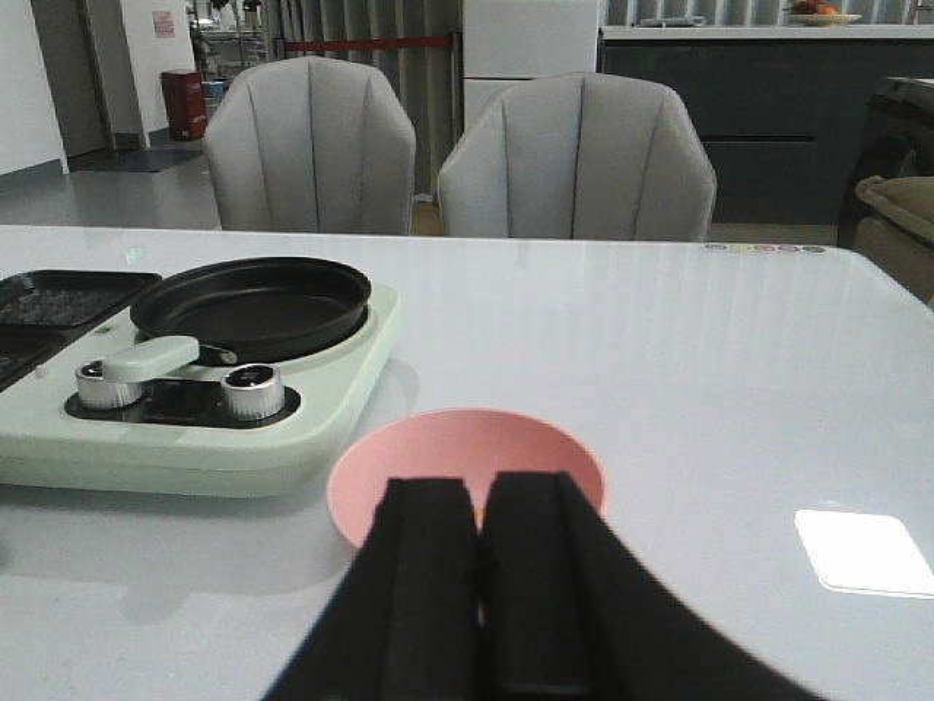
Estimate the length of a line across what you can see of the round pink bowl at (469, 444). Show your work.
Real span ≈ 13.0 cm
Edges: (327, 489), (586, 448)
Span in the image = √((586 − 327)² + (489 − 448)²) = 262 px
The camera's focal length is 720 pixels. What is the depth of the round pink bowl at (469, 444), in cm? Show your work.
Depth = focal length × real span ÷ span in the image = 720 × 13.0 ÷ 262 = 35.7 cm
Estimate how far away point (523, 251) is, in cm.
86.1
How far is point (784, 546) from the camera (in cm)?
38.1
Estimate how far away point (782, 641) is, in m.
0.323
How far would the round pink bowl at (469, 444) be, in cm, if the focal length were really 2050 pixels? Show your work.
Depth = focal length × real span ÷ span in the image = 2050 × 13.0 ÷ 262 = 101.7 cm
